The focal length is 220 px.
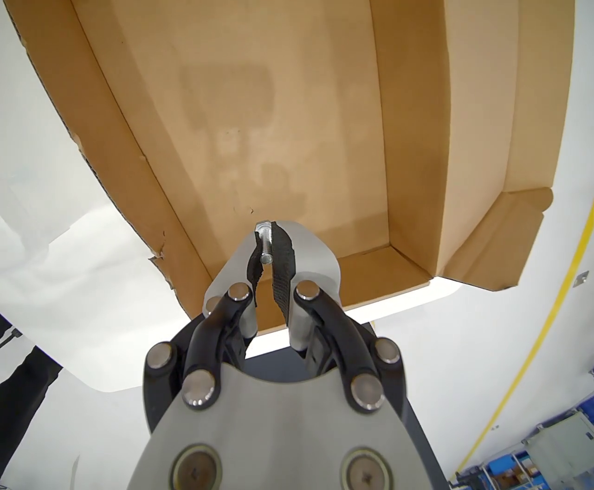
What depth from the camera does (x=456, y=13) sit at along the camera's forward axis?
10.9 cm

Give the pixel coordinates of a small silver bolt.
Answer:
(265, 244)

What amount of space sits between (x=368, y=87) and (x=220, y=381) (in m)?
0.218

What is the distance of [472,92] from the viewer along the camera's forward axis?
142 mm

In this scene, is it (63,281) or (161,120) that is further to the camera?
(63,281)

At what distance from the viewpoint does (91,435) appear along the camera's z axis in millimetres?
1736

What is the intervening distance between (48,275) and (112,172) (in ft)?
0.626

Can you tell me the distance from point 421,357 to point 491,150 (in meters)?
1.947

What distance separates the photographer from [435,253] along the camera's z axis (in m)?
0.183

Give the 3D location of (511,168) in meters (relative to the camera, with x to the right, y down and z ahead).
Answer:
(0.285, -0.087, 0.260)

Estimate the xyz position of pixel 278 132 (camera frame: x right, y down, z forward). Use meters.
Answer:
(-0.007, -0.089, 0.188)

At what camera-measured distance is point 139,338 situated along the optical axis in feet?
0.945

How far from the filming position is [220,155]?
0.191m

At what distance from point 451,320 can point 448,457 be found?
141.96 inches

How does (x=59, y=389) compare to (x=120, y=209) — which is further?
(x=59, y=389)

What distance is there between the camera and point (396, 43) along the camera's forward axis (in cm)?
14.7

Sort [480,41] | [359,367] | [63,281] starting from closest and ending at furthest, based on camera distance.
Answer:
[359,367]
[480,41]
[63,281]

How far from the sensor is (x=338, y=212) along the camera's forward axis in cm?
22.6
